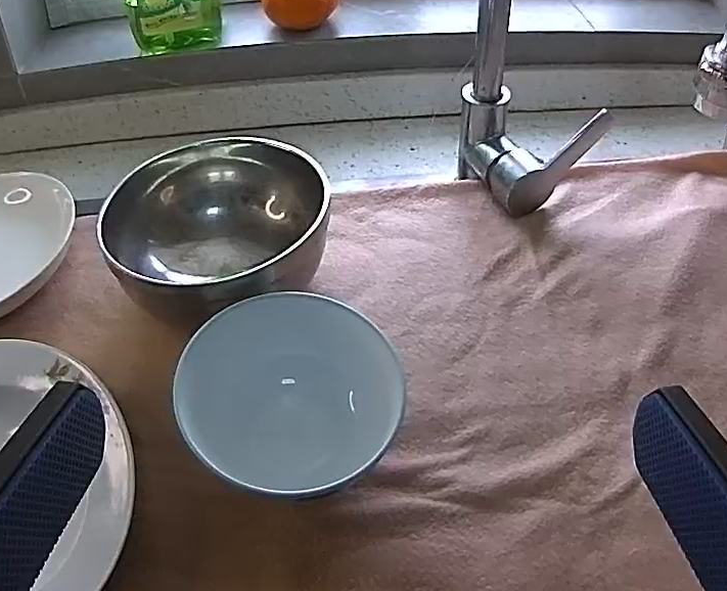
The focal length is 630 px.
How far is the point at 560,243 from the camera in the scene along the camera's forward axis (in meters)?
0.434

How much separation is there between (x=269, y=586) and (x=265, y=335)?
13.0cm

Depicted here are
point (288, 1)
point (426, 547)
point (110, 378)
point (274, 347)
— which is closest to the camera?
point (426, 547)

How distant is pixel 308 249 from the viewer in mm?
352

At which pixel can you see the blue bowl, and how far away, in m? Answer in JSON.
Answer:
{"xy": [289, 396], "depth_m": 0.326}

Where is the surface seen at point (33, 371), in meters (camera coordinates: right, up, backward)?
(-0.199, -0.052, -0.345)

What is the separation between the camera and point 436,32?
56.4cm

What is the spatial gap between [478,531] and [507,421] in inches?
2.72

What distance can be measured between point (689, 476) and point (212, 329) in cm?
26.0

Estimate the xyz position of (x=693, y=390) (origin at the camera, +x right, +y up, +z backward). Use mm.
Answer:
(201, -64, -349)

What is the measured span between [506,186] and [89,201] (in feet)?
1.214

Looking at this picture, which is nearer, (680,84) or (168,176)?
(168,176)

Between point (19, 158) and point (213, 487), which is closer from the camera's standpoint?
point (213, 487)

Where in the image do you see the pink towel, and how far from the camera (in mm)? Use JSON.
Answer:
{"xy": [569, 365], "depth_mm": 372}

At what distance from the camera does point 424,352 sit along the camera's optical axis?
0.380 meters

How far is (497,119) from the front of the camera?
1.496 ft

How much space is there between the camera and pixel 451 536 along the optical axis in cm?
30.6

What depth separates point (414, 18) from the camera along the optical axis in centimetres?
58.2

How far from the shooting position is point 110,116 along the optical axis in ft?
1.916
